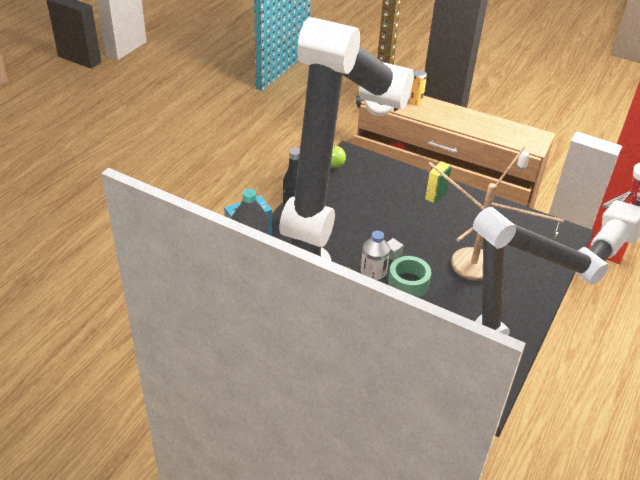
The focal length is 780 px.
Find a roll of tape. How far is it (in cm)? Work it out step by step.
Pixel: (411, 268)
Edge pixels: (390, 266), (428, 282)
Span in pixels = sqrt((428 - 390)^2 + (282 - 266)^2) = 41 px
True span: about 10.2 cm
Distance = focal length * true span / span in pixels = 780 * 10.2 / 41 = 194.0 cm
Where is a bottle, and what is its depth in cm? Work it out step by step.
Pixel: (375, 257)
Edge pixels: (362, 254), (388, 257)
Span in pixels = sqrt((388 - 362)^2 + (257 - 254)^2) = 26 px
True span: about 6.4 cm
Distance = focal length * true span / span in pixels = 780 * 6.4 / 26 = 192.0 cm
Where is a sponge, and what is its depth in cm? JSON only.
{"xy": [438, 183], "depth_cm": 196.2}
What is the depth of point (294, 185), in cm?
203.5
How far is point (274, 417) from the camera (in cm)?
165.8
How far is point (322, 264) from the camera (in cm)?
129.8
